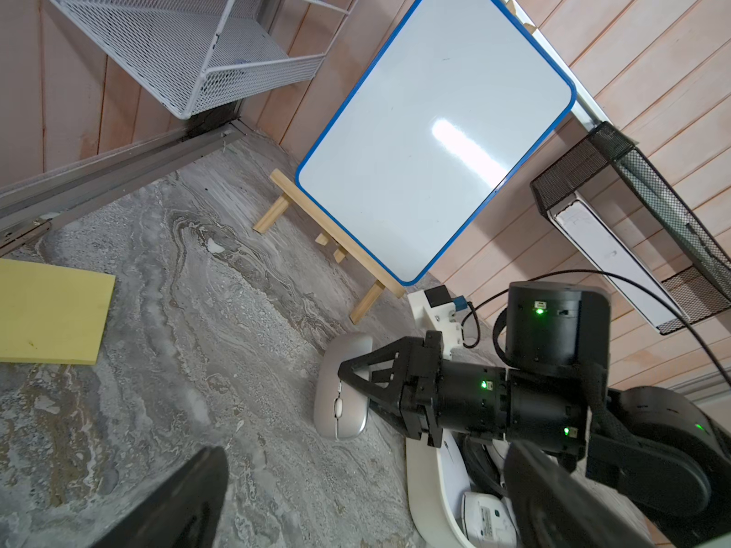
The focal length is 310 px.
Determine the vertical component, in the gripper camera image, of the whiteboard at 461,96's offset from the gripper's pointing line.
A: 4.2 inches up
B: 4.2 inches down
A: 4.2 inches up
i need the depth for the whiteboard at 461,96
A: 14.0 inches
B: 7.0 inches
A: 14.0 inches
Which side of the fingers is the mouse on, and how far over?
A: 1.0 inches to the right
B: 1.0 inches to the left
B: 1.0 inches to the left
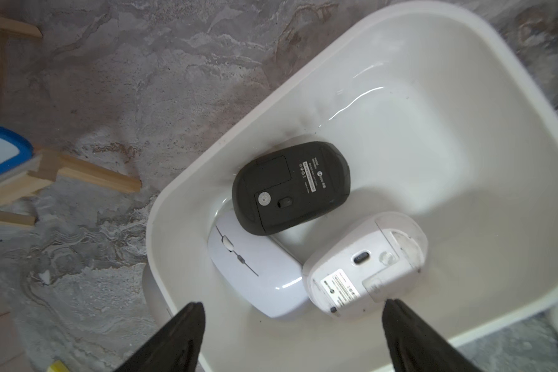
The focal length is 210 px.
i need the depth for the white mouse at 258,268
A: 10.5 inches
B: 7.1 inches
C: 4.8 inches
B: 7.1 inches
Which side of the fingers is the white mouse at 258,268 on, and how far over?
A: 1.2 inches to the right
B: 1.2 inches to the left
B: 1.2 inches to the left
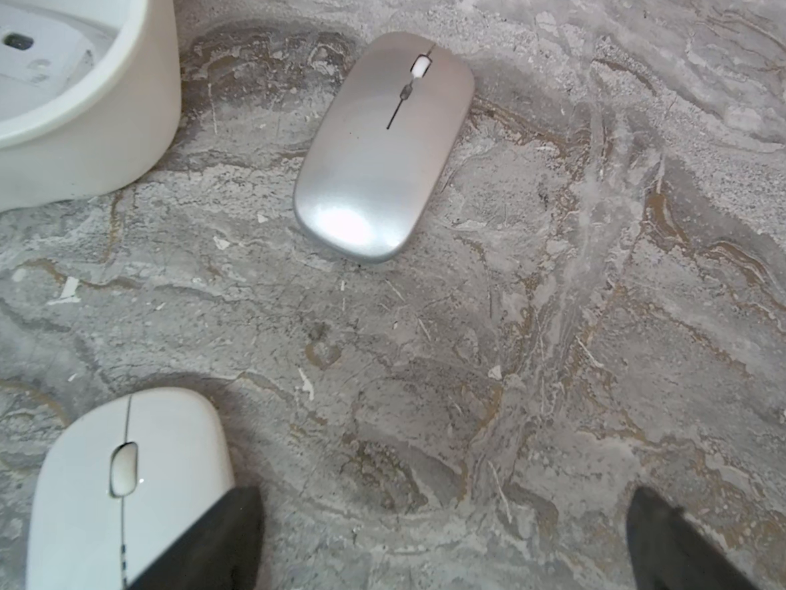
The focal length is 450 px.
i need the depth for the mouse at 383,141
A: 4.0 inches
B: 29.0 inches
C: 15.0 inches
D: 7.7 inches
D: 7.7 inches
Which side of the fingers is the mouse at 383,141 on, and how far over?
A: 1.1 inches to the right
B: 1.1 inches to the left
B: 1.1 inches to the left
